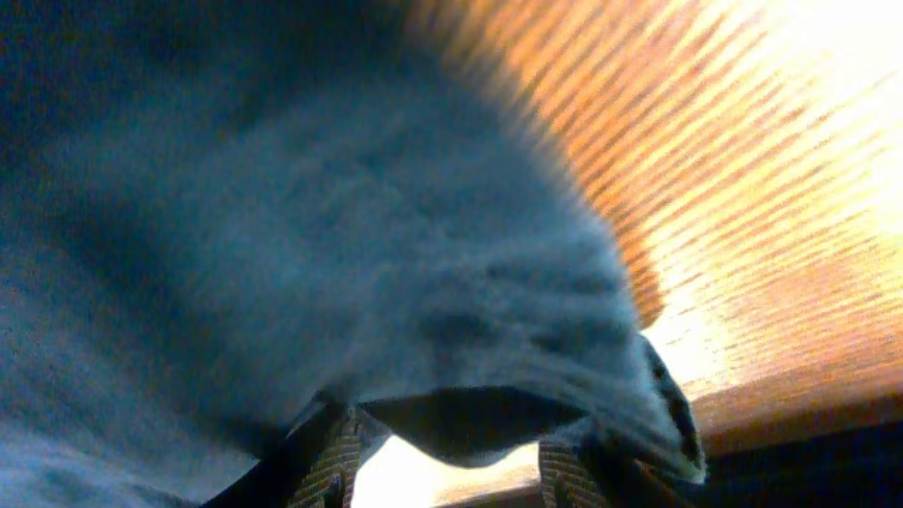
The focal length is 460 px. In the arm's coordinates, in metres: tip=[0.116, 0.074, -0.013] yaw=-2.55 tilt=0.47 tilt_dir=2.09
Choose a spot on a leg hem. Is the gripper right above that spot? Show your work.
Leg hem: at (508, 402)
Going straight down, the gripper lands at: (446, 416)
Gap right in the image ≈ 0.012 m
Gap up in the image ≈ 0.007 m
Image right, in the arm's axes = (cos(yaw), sin(yaw)) = (cos(-2.55), sin(-2.55)) = (-0.830, -0.558)
Image up, in the arm's axes = (-sin(yaw), cos(yaw)) = (0.558, -0.830)
Move = gap right × image right + gap up × image up = 0.012 × (-0.830, -0.558) + 0.007 × (0.558, -0.830) = (-0.006, -0.013) m
Target = tip + move = (0.116, 0.074) + (-0.006, -0.013) = (0.110, 0.061) m
Distance to move = √((-0.006)² + (-0.013)²) = 0.014 m
Lined up (within 0.02 m)? 0.014 < 0.02, so yes
